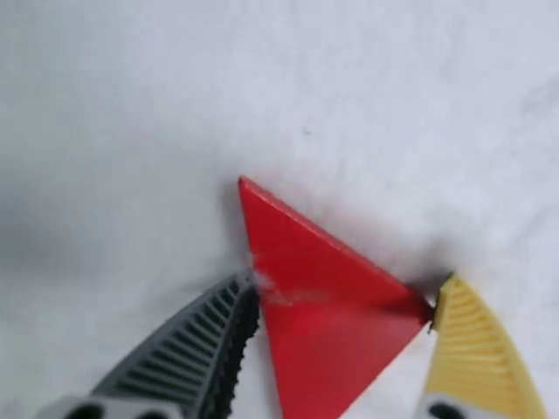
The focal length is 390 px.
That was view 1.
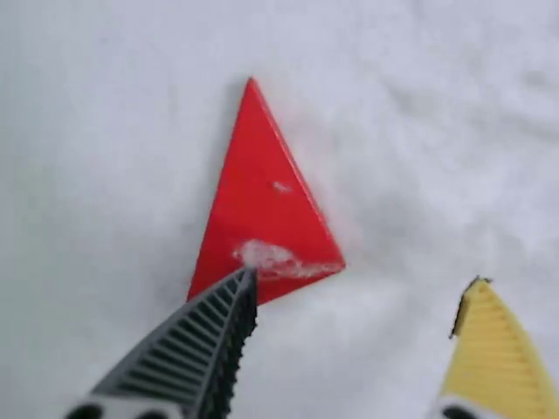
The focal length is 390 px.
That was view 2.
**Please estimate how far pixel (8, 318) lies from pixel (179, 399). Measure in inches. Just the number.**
4.7

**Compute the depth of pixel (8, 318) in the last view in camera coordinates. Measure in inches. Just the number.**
6.3

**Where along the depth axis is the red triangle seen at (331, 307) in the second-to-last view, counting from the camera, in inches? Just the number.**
4.7

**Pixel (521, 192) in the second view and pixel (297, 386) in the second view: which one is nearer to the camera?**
pixel (521, 192) in the second view

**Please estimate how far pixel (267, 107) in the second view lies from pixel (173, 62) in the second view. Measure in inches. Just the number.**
1.2

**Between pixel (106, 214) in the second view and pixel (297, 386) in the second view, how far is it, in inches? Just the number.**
4.0

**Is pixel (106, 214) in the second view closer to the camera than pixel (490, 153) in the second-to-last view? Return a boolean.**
False

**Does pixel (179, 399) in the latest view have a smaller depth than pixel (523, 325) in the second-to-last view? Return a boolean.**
True

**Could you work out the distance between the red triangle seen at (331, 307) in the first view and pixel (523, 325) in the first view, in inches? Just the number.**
2.3

